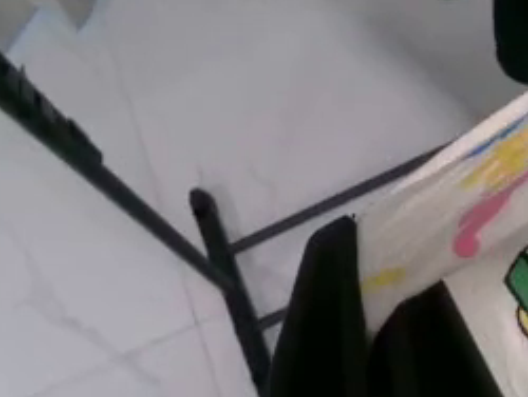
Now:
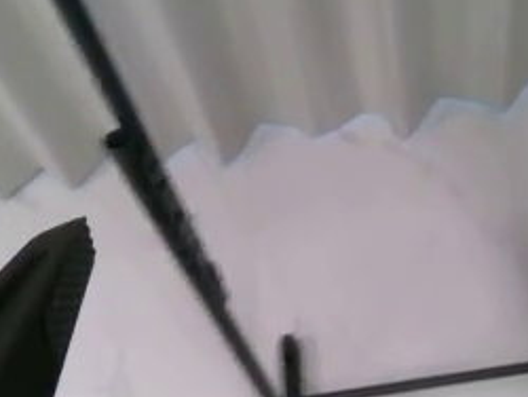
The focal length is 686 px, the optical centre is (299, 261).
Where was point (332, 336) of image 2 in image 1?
[241, 179]
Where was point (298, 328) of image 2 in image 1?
[203, 180]
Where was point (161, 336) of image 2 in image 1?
[67, 229]
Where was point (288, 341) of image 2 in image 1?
[196, 195]
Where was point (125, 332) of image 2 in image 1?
[28, 236]
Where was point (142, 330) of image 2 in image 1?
[45, 229]
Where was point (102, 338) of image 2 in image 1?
[7, 250]
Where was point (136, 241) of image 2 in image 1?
[9, 140]
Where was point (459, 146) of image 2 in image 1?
out of view
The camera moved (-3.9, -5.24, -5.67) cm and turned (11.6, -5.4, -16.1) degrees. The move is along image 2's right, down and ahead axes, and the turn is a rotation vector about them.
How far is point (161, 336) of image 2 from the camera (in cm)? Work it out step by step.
Match in image 1: (67, 229)
Lens distortion: small
With the camera's turn undone = (67, 229) rotated by (-11.6, 5.4, 16.1) degrees = (134, 313)
Shift in x = 134 − 161 = -27 px
Pixels from centre = 134 − 299 = -165 px
Depth = (focal length × move right − pixels from centre × move ahead) ÷ shift = (686 × (-3.9) − (-165) × (-5.67)) ÷ (-27) = (-2675.4 − 935.55) ÷ (-27) = -3610.95 ÷ (-27) = 133.7 cm
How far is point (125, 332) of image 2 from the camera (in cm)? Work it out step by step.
Match in image 1: (28, 236)
Lens distortion: small
With the camera's turn undone = (28, 236) rotated by (-11.6, 5.4, 16.1) degrees = (97, 309)
Shift in x = 97 − 125 = -28 px
Pixels from centre = 97 − 299 = -202 px
Depth = (focal length × move right − pixels from centre × move ahead) ÷ shift = (686 × (-3.9) − (-202) × (-5.67)) ÷ (-28) = (-2675.4 − 1145.34) ÷ (-28) = -3820.74 ÷ (-28) = 136.5 cm
